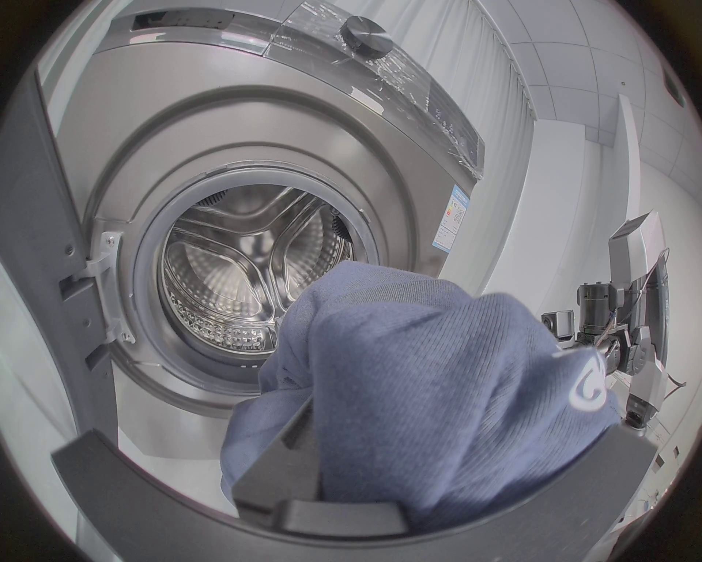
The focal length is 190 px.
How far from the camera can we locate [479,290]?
1992 millimetres

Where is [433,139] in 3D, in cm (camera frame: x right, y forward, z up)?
(11.1, 20.7, 19.0)

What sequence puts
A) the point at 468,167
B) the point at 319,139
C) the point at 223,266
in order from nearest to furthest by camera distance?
the point at 319,139, the point at 468,167, the point at 223,266

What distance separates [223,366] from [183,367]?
0.250ft

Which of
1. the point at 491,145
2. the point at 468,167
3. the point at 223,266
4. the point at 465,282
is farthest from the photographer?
the point at 465,282

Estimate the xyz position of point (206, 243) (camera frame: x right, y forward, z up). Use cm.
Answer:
(-34.2, 37.8, 8.9)

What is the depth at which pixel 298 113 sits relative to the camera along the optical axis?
13.8 cm

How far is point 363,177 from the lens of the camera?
0.200 meters

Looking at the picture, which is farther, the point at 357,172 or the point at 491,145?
the point at 491,145

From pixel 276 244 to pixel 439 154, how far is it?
0.399m

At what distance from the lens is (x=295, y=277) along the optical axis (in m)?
0.542

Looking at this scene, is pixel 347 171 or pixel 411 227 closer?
pixel 347 171

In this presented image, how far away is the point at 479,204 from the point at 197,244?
168.1 centimetres

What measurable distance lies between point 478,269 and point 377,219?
1951 millimetres

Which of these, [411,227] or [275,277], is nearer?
[411,227]

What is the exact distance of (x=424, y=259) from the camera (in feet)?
0.994

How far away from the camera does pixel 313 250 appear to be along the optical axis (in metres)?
0.543

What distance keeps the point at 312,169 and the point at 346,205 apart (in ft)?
0.172

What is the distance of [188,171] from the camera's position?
11.9cm

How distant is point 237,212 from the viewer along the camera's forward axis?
385 mm

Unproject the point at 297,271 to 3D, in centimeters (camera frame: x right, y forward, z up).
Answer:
(-15.3, 53.9, 2.7)

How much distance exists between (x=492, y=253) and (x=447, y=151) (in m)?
2.100

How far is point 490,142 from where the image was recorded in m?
1.020
